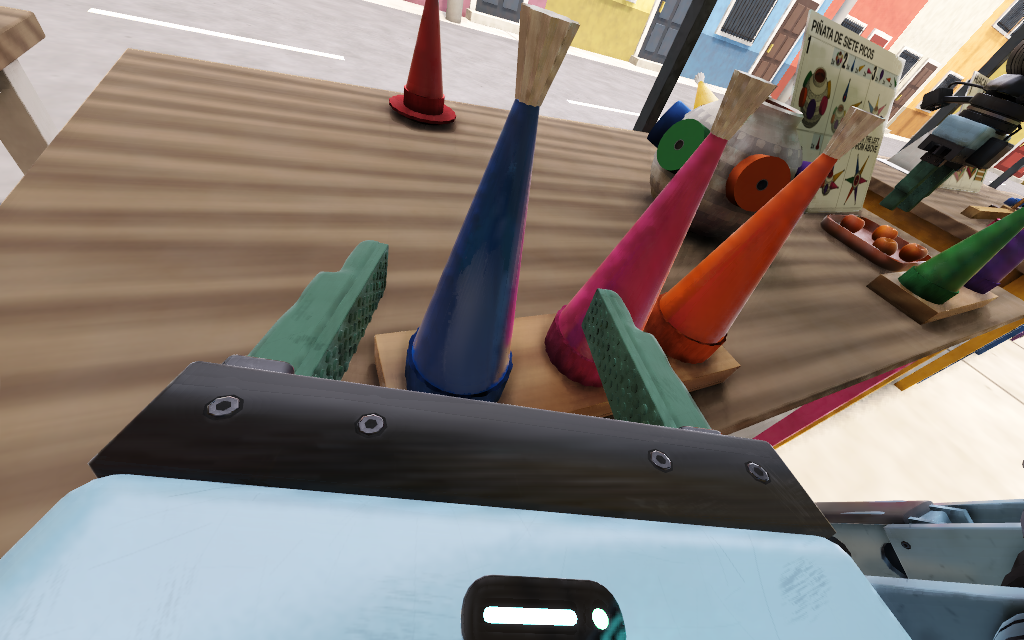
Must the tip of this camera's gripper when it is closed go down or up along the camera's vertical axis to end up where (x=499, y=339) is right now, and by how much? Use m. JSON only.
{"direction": "down", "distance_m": 0.023}

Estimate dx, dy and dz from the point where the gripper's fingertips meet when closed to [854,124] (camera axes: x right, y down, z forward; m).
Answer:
(0.181, -0.085, 0.033)

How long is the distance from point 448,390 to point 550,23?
0.149 m

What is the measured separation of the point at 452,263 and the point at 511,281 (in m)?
0.026

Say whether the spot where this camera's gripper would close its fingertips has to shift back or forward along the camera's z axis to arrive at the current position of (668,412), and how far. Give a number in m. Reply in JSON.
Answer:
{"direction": "back", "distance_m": 0.054}

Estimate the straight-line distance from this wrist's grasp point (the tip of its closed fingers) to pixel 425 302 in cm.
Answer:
14.8

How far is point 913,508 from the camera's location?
0.387m

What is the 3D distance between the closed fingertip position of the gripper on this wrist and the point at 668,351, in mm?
185

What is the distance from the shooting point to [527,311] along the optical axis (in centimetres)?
31.1

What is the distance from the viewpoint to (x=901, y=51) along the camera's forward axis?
37.839 feet

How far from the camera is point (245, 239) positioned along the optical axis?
28.4cm

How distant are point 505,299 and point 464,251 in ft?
0.091

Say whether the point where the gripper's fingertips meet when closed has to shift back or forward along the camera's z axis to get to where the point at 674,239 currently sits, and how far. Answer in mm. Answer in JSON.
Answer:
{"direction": "forward", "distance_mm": 28}

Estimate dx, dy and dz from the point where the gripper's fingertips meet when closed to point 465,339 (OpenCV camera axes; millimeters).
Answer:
(-13, 22, 12)

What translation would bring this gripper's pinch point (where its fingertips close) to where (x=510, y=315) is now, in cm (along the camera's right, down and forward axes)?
(0.7, 1.1, 1.7)

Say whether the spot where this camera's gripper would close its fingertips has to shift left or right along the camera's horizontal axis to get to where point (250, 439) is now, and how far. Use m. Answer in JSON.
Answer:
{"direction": "left", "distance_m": 0.028}

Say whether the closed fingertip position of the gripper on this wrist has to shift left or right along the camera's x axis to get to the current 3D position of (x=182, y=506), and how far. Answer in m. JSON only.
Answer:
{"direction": "left", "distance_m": 0.029}

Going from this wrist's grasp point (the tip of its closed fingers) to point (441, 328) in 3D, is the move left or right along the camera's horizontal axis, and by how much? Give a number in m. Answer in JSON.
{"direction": "left", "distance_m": 0.024}

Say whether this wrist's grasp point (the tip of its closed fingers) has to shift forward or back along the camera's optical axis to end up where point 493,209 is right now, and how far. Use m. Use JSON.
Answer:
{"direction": "back", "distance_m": 0.021}

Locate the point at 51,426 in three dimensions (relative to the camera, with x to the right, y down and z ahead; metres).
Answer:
(-0.214, 0.049, 0.169)
